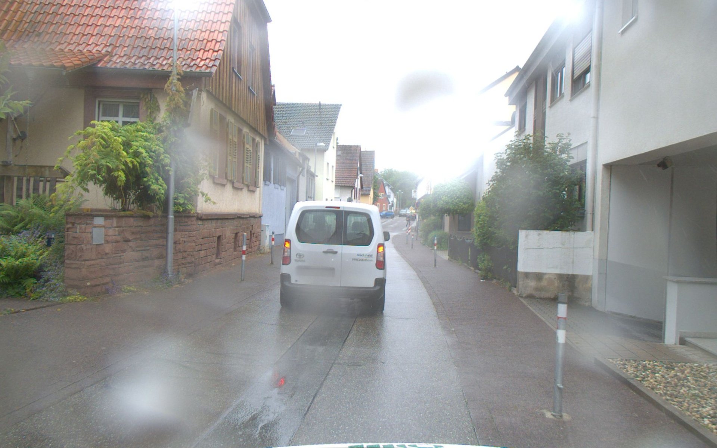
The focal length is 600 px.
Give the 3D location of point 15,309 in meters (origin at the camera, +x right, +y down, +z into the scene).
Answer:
(-5.05, 1.23, 8.73)

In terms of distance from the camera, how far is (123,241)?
10.5 meters

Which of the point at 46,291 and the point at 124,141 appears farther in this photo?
the point at 124,141

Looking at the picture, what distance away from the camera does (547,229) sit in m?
12.7

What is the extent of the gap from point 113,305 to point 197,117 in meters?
5.11

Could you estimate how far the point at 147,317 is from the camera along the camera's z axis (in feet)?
28.1

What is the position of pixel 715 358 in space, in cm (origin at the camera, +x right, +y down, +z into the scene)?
(424, 159, 728)

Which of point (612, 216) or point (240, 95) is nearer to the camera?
point (612, 216)

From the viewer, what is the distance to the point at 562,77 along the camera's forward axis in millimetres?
16635

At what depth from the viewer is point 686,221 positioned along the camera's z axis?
12.0 metres

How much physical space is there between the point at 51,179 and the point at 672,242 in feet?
40.1

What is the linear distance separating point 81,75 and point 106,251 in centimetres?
466

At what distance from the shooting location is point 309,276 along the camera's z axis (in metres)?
9.57

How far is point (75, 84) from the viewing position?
12.8 m

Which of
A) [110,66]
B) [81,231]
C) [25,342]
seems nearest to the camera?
[25,342]

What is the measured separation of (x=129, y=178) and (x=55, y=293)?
2.31 metres

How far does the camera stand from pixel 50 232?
34.4ft

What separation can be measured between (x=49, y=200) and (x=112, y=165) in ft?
7.93

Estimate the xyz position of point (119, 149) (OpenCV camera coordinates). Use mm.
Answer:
(-4174, -1146, 10271)

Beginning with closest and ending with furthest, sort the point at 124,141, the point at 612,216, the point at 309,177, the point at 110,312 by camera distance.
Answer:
the point at 110,312 → the point at 124,141 → the point at 612,216 → the point at 309,177

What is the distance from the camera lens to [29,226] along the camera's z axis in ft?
36.7

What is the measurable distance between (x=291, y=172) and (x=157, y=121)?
20382 millimetres

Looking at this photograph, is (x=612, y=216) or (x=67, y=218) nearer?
(x=67, y=218)
